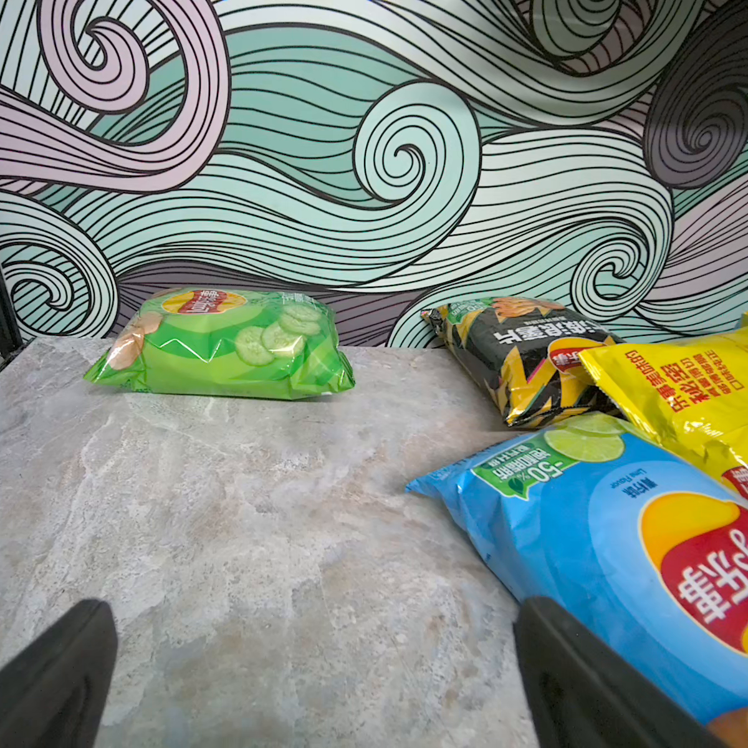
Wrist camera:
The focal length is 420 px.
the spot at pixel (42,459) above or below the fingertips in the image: above
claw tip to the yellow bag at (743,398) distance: 36 cm
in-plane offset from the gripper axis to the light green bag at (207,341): 9 cm to the left and 4 cm down
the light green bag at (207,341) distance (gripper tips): 27 cm
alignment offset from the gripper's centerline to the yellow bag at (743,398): 30 cm to the right and 5 cm down
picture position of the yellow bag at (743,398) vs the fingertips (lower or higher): higher
